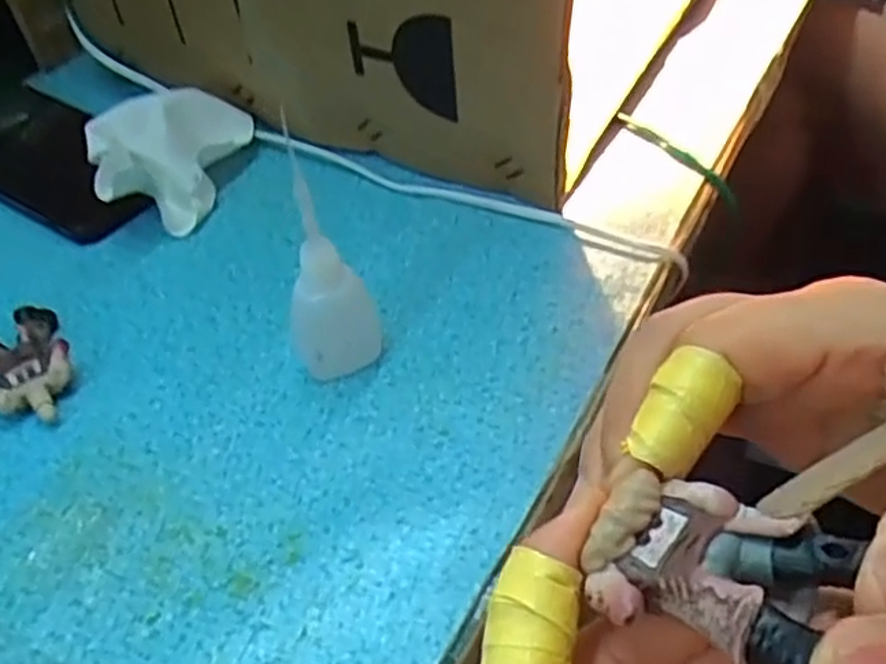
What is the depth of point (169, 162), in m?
0.415
